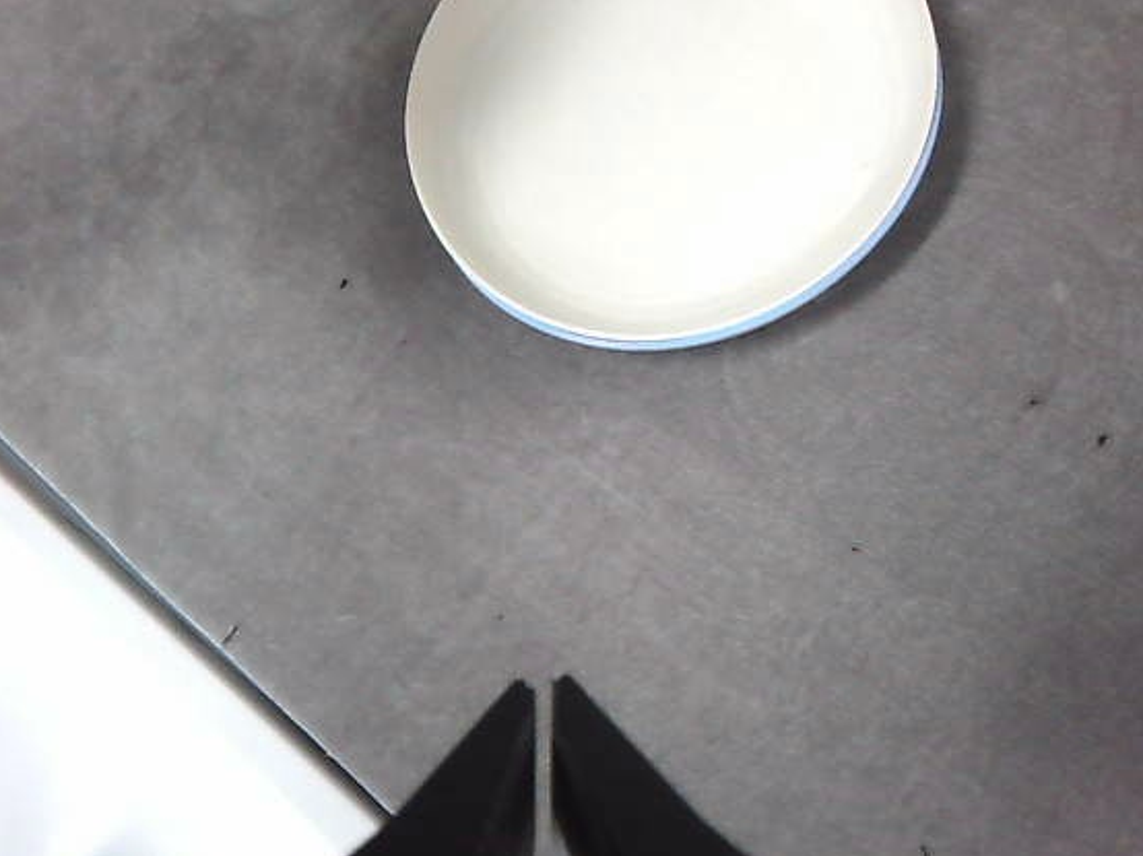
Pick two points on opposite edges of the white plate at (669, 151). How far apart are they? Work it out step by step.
True size ~ 19.5 cm
Edge pixels: (411, 173), (923, 173)
Size in the image = 923 - 411 = 512 px
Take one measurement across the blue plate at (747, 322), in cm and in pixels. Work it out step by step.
True size ~ 19.6 cm
Edge pixels: (409, 173), (925, 173)
Size in the image = 925 - 409 = 516 px
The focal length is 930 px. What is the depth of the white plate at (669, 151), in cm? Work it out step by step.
Distance = focal length * true size / size in the image = 930 * 19.5 / 512 = 35.4 cm
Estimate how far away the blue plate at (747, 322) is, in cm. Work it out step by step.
Distance = focal length * true size / size in the image = 930 * 19.6 / 516 = 35.3 cm
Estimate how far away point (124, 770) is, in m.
0.372
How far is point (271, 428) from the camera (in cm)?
39.8
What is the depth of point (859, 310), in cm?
34.4
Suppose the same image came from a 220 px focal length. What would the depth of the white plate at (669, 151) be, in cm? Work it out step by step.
Distance = focal length * true size / size in the image = 220 * 19.5 / 512 = 8.4 cm
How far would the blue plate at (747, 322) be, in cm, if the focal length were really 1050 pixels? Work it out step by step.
Distance = focal length * true size / size in the image = 1050 * 19.6 / 516 = 39.9 cm
